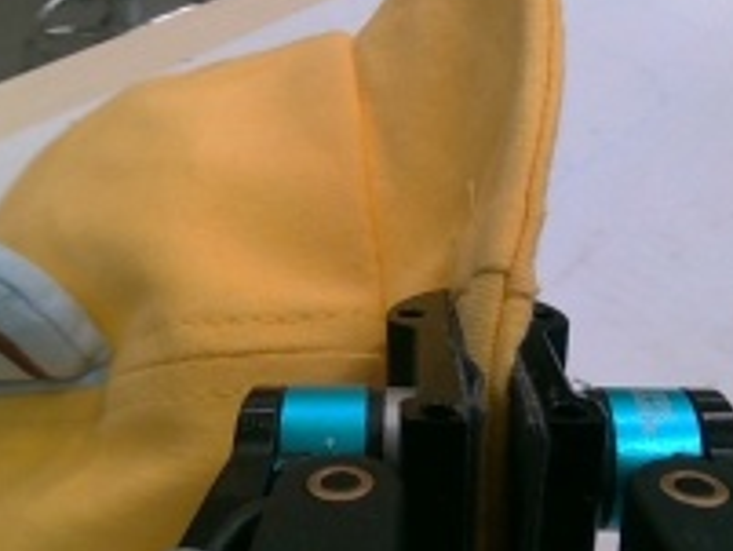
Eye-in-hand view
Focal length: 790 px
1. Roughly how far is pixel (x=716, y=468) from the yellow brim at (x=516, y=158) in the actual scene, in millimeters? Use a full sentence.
The straight-line distance between pixel (x=716, y=468) and the yellow brim at (x=516, y=158) is 53 millimeters.
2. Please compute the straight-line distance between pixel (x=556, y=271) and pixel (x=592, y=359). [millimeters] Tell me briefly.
Pixel (x=556, y=271) and pixel (x=592, y=359) sit about 49 millimeters from each other.
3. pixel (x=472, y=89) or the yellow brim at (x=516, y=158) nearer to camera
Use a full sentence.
Of pixel (x=472, y=89) and the yellow brim at (x=516, y=158), the one in front from the camera's view is the yellow brim at (x=516, y=158).
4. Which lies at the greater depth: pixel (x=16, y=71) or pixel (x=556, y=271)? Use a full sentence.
Comparing pixel (x=556, y=271) and pixel (x=16, y=71), the more distant object is pixel (x=16, y=71).
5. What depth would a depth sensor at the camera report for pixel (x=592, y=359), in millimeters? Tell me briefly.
Pixel (x=592, y=359) lies at roughly 326 millimeters from the camera.
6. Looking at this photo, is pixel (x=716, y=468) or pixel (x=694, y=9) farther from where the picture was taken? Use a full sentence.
Of pixel (x=716, y=468) and pixel (x=694, y=9), the more remote from the camera is pixel (x=694, y=9).
